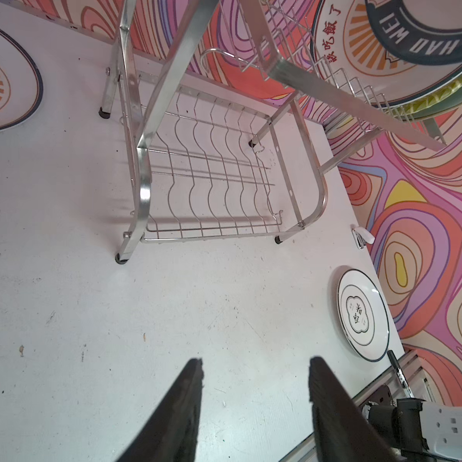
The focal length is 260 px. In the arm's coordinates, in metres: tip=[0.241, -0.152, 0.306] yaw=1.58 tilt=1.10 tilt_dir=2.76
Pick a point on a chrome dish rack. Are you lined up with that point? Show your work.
Chrome dish rack: pixel (201, 170)
Going straight down, the gripper lands at: (100, 381)
Offset right in the image ~ 0.088 m
Offset up in the image ~ 0.332 m
Image right, in the arm's axes = (cos(yaw), sin(yaw)) = (cos(1.58), sin(1.58)) = (-0.009, 1.000)
Image up, in the arm's axes = (-sin(yaw), cos(yaw)) = (-1.000, -0.009)
Move = offset right * image right + offset up * image up = 0.088 * (-0.009, 1.000) + 0.332 * (-1.000, -0.009) = (-0.333, 0.085) m
Target = tip + move = (0.241, -0.152) + (-0.333, 0.085) = (-0.092, -0.067) m
Distance to move = sqrt((-0.333)**2 + 0.085**2) = 0.344 m
Lined up (within 0.02 m)? 0.344 >= 0.02, so no
